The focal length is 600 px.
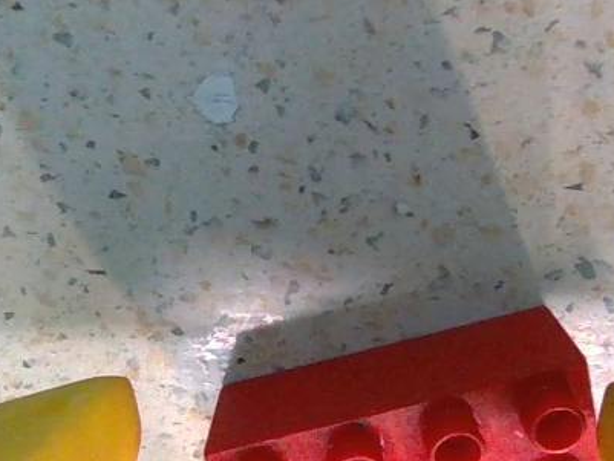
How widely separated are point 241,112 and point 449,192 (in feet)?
0.125

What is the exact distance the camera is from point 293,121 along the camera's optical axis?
3.92 inches

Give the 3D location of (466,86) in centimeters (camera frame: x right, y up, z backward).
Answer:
(2.7, 2.4, -9.7)

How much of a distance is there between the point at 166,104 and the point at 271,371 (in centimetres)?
5.3

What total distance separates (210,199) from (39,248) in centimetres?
3.2

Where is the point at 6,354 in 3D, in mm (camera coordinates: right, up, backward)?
(-55, -23, -116)

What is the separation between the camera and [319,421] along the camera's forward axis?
9.7cm

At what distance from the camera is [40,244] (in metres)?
0.109

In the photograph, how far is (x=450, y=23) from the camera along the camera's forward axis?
0.093m

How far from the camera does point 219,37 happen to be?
0.313 feet

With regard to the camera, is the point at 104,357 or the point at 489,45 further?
the point at 104,357

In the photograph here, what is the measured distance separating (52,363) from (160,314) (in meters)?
0.023

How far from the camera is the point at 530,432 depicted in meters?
0.090

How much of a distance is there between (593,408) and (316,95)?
0.068 m

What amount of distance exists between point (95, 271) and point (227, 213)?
26mm

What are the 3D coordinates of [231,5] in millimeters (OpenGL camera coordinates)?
(-12, 36, -94)

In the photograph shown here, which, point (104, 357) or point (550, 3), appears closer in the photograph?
point (550, 3)

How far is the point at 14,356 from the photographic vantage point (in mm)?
116

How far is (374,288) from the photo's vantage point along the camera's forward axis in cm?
10.9

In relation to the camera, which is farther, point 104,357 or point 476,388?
point 104,357

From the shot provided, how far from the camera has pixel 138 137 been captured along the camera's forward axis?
0.101 metres
